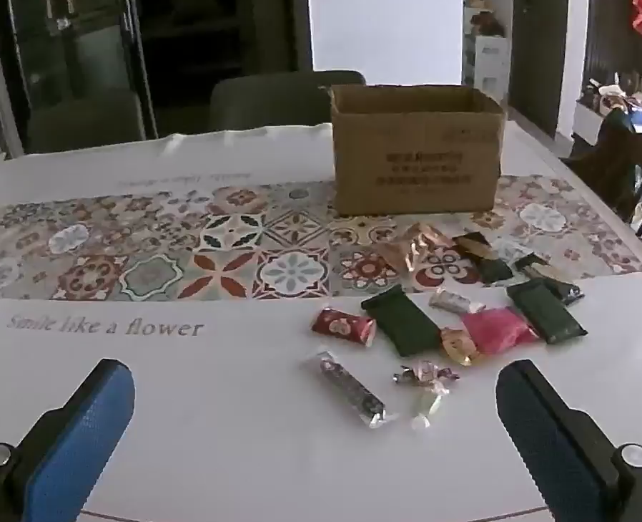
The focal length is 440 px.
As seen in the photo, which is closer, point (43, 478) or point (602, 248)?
point (43, 478)

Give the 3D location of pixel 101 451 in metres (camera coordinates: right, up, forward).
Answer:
(-0.051, -0.045, 0.087)

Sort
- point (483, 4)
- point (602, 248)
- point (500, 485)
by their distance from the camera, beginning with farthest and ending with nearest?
point (483, 4) → point (602, 248) → point (500, 485)

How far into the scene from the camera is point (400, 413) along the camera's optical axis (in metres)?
0.352

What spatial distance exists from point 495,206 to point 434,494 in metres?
0.454

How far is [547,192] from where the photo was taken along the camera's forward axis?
2.126ft

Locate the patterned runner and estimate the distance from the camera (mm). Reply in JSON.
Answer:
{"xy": [149, 253], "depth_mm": 567}

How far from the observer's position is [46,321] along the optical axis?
0.459 meters

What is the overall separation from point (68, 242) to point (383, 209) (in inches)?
18.96

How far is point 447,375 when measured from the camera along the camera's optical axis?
36.9 cm

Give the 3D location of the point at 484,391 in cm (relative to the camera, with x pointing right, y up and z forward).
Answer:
(14.5, -11.7, 36.1)

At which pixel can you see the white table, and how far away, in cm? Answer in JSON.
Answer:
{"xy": [249, 440], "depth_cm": 33.8}

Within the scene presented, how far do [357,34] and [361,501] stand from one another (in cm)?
158.5

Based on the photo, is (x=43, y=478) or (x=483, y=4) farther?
(x=483, y=4)

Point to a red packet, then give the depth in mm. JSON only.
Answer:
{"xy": [344, 326], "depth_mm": 420}

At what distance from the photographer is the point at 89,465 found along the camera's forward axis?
0.264ft

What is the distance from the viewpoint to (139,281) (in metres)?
0.517

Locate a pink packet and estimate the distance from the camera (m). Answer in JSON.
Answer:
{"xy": [500, 330], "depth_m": 0.389}

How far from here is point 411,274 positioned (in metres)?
0.503

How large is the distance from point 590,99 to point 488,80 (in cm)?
144.0

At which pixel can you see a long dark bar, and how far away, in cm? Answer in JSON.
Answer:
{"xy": [353, 389], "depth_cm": 35.8}

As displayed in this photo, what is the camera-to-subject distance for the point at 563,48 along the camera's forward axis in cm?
241.5

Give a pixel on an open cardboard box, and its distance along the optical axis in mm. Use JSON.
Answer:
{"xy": [417, 153], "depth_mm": 552}
